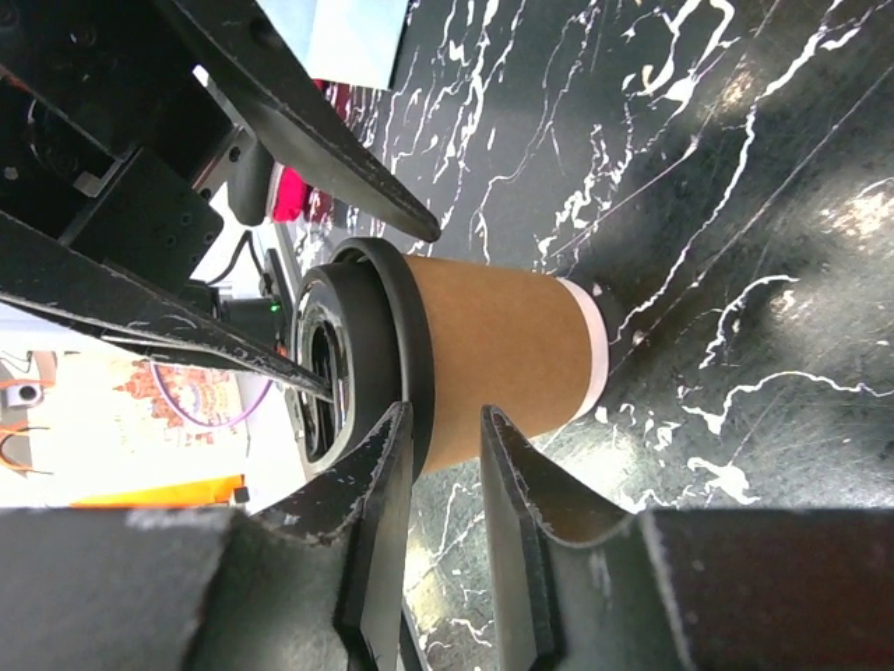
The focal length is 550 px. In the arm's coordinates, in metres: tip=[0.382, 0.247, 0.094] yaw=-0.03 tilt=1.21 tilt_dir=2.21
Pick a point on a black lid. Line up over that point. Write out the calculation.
Black lid: at (412, 322)
Spot straight below the gripper: (653, 388)
Offset right in the image ≈ -0.011 m
Offset up in the image ≈ 0.025 m
Image right, in the arm's axes = (cos(yaw), sin(yaw)) = (cos(-0.03), sin(-0.03)) = (1.000, -0.030)
Image up, in the arm's axes = (-sin(yaw), cos(yaw)) = (0.030, 1.000)
Move = offset right × image right + offset up × image up = -0.011 × (1.000, -0.030) + 0.025 × (0.030, 1.000) = (-0.010, 0.025) m
Target = tip + move = (0.382, 0.247) + (-0.010, 0.025) = (0.372, 0.272) m
Distance to move = √((-0.010)² + 0.025²) = 0.027 m
Lined up before the move (within 0.02 m)? 0.027 ≥ 0.02, so no
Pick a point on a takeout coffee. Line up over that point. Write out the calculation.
Takeout coffee: at (502, 357)
Spot straight below the gripper: (653, 388)
Offset right in the image ≈ -0.014 m
Offset up in the image ≈ 0.013 m
Image right, in the arm's axes = (cos(yaw), sin(yaw)) = (cos(-0.03), sin(-0.03)) = (1.000, -0.030)
Image up, in the arm's axes = (-sin(yaw), cos(yaw)) = (0.030, 1.000)
Move = offset right × image right + offset up × image up = -0.014 × (1.000, -0.030) + 0.013 × (0.030, 1.000) = (-0.014, 0.013) m
Target = tip + move = (0.382, 0.247) + (-0.014, 0.013) = (0.368, 0.260) m
Distance to move = √((-0.014)² + 0.013²) = 0.019 m
Lined up before the move (within 0.02 m)? 0.019 < 0.02, so yes
